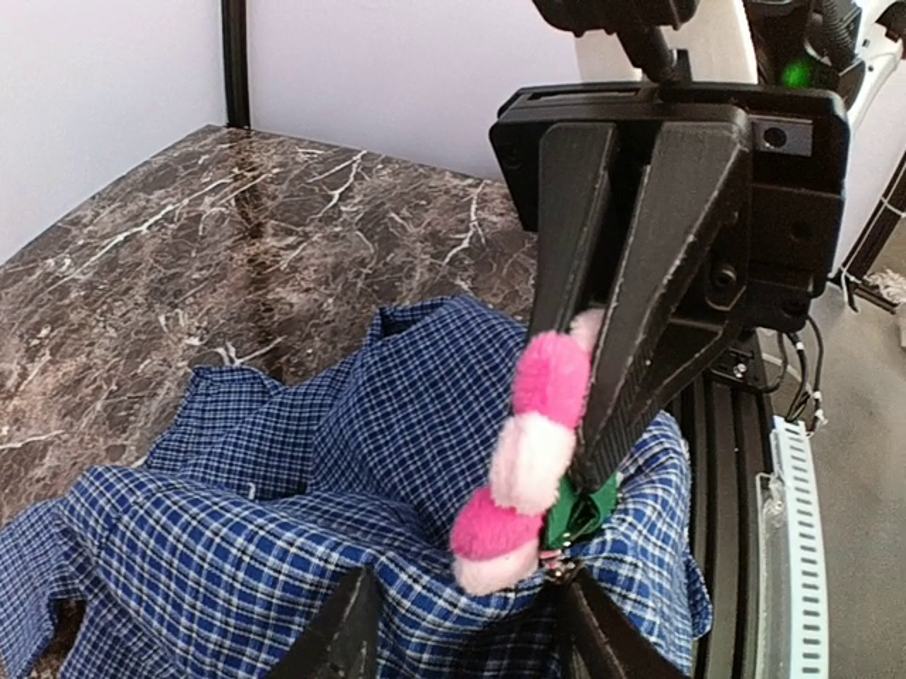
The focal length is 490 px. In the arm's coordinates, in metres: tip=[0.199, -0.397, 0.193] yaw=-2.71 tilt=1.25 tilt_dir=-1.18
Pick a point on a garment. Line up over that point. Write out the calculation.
Garment: pixel (203, 555)
Spot straight below the gripper: (457, 594)
Error right in the image ≈ -0.067 m
Error up in the image ≈ 0.011 m
Image right, in the arm's axes = (cos(yaw), sin(yaw)) = (cos(-2.71), sin(-2.71)) = (-0.908, -0.418)
Image up, in the arm's axes = (-sin(yaw), cos(yaw)) = (0.418, -0.908)
Move = error right × image right + error up × image up = -0.067 × (-0.908, -0.418) + 0.011 × (0.418, -0.908) = (0.065, 0.018) m
Target = tip + move = (0.199, -0.397) + (0.065, 0.018) = (0.264, -0.379) m
Distance to move = √(0.065² + 0.018²) = 0.067 m
Already lined up (within 0.02 m)? 0.067 ≥ 0.02, so no
